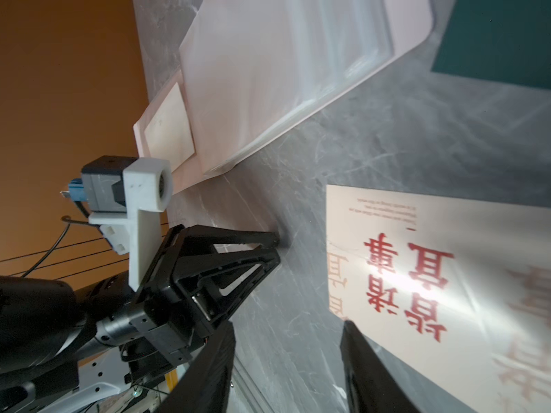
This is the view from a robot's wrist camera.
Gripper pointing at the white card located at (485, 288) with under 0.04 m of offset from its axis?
No.

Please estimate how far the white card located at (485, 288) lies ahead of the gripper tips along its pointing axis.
0.011 m.

